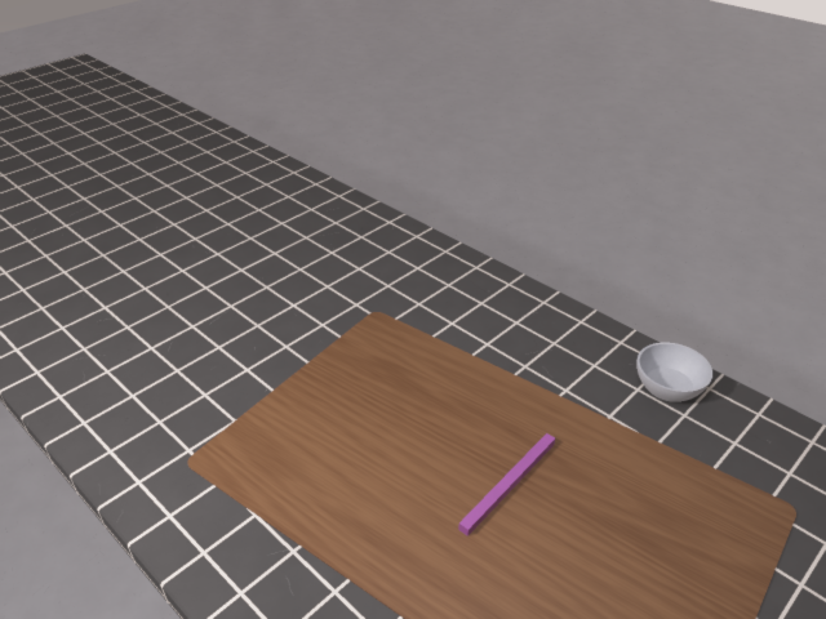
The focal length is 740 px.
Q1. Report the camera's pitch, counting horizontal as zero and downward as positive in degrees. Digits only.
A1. 38

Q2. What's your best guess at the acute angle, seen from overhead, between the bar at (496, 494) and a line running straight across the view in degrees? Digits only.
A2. 49

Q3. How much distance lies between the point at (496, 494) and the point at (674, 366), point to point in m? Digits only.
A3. 0.261

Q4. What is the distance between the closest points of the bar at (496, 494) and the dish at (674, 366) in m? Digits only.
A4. 0.117

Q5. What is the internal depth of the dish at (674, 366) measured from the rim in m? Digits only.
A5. 0.024

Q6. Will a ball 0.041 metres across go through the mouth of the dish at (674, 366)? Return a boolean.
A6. True

